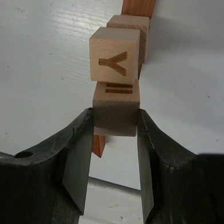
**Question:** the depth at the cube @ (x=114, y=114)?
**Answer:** 14.7 centimetres

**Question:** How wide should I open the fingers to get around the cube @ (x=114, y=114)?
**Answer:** 2.9 centimetres

